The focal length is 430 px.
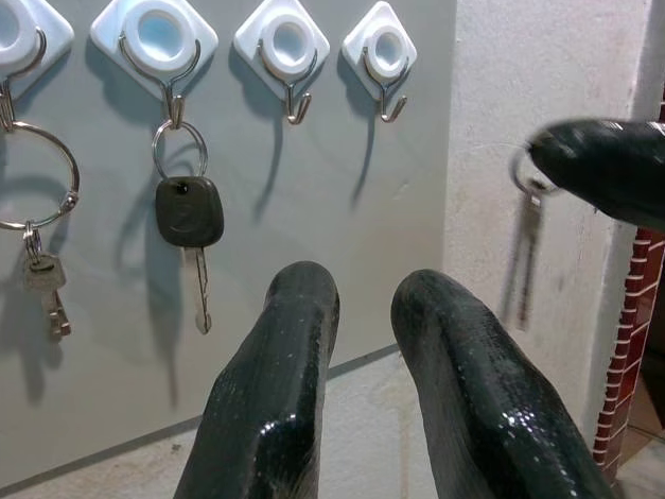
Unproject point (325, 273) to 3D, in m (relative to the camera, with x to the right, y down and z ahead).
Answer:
(-0.002, 0.006, 0.098)

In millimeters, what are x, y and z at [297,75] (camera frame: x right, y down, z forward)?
(-18, -89, 220)

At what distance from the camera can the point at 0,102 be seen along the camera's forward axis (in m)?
0.164

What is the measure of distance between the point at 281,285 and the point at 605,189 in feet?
0.412

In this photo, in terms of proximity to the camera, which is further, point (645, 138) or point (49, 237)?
point (49, 237)

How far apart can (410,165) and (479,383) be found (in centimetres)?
23.5

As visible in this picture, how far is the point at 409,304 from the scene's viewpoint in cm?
9.3

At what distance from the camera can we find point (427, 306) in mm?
85

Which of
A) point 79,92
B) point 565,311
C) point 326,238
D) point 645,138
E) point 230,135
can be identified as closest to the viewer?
point 645,138

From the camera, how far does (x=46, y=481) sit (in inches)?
8.46

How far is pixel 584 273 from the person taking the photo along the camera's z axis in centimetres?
46.0

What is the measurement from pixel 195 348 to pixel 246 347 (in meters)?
0.180

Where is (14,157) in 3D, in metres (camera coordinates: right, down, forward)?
(-0.128, -0.037, 0.171)

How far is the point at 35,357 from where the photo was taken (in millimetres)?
195

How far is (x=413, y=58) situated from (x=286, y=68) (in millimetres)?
88

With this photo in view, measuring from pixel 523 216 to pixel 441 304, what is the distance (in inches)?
12.87

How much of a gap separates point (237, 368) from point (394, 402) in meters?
0.299

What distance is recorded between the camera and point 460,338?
71mm

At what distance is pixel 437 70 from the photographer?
277mm

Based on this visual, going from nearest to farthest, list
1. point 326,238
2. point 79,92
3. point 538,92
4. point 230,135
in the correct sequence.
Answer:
point 79,92 → point 230,135 → point 326,238 → point 538,92

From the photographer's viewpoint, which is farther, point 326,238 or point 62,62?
point 326,238

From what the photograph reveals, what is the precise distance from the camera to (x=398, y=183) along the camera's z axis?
280mm
